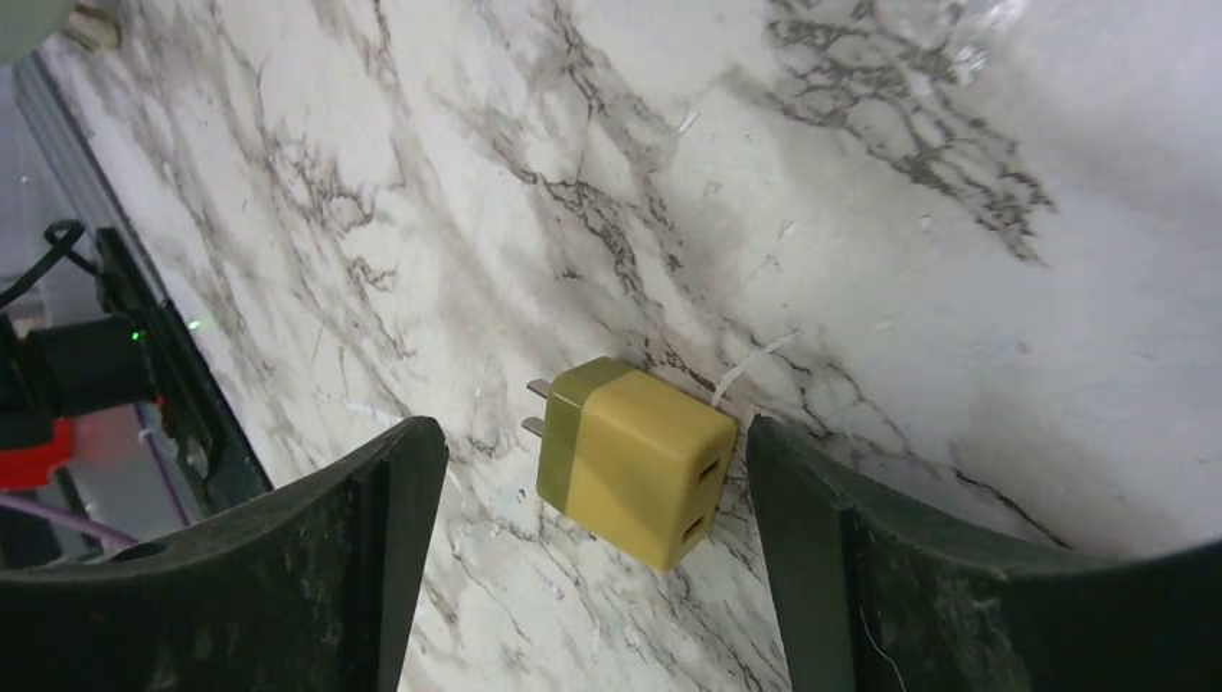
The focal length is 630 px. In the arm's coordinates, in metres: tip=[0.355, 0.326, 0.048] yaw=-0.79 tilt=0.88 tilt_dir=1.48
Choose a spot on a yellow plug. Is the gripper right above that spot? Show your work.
Yellow plug: at (634, 463)
Going straight down, the gripper lands at: (610, 420)
Gap right in the picture ≈ 0.007 m
Gap up in the picture ≈ -0.010 m
Picture right, in the arm's axes = (cos(yaw), sin(yaw)) = (cos(-0.79), sin(-0.79)) = (0.704, -0.710)
Picture up, in the arm's axes = (-sin(yaw), cos(yaw)) = (0.710, 0.704)
Move = gap right × picture right + gap up × picture up = 0.007 × (0.704, -0.710) + (-0.010) × (0.710, 0.704) = (-0.002, -0.012) m
Goal = tip + move = (0.355, 0.326) + (-0.002, -0.012) = (0.353, 0.314) m
Distance to move = √((-0.002)² + (-0.012)²) = 0.012 m
Lined up (within 0.02 m)? 0.012 < 0.02, so yes
